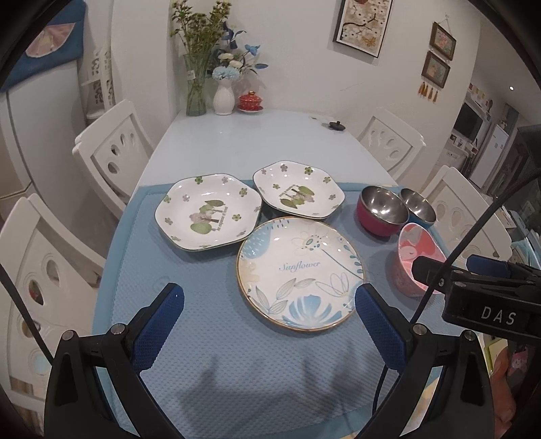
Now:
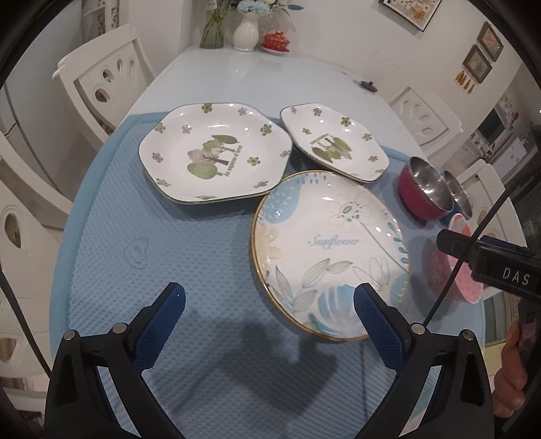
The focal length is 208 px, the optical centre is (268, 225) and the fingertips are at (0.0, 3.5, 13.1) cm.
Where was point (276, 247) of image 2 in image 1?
[255, 274]
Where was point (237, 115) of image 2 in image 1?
[221, 183]
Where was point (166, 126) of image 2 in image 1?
[171, 197]
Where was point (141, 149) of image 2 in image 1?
[156, 215]
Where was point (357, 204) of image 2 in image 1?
[318, 236]
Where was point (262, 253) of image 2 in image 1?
[244, 278]
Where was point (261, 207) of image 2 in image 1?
[241, 248]
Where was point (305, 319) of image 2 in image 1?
[277, 318]
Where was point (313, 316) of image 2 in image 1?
[286, 317]
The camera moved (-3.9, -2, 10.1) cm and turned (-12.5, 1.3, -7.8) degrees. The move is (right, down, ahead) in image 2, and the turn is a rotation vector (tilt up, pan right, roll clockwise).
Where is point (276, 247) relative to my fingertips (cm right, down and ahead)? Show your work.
Same point in image 1: (255, 274)
Lens distortion: small
Corrected for the turn = (255, 274) rotated by (12.5, -1.3, 7.8) degrees = (247, 225)
Shift in x = 247 - 276 = -29 px
Pixels from centre = 247 - 268 = -21 px
Depth = (focal length · move right - pixels from centre · move ahead) / shift = (208 · (-3.9) - (-21) · 10.1) / (-29) = (-811.2 - (-212.1)) / (-29) = -599.1 / (-29) = 20.7 cm
Right of the camera = (x - centre x) · depth / focal length = (276 - 268) · 20.7 / 208 = 0.8 cm
Down from the camera = (y - centre y) · depth / focal length = (247 - 225) · 20.7 / 208 = 2.2 cm
Offset = (right, down, depth) - fingertips = (0.8, 2.2, 20.7) - (0.0, 3.5, 13.1) = (0.8, -1.3, 7.6) cm
Between the fingers? no
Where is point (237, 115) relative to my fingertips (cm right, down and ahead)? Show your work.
Same point in image 1: (221, 183)
Lens distortion: too large to triangulate
Depth by eye ≈ 27.8 cm
Right of the camera ≈ -4.6 cm
Down from the camera ≈ -16.3 cm
Offset = (right, down, depth) - fingertips = (-4.6, -16.3, 27.8) - (0.0, 3.5, 13.1) = (-4.6, -19.8, 14.7) cm
Between the fingers? no
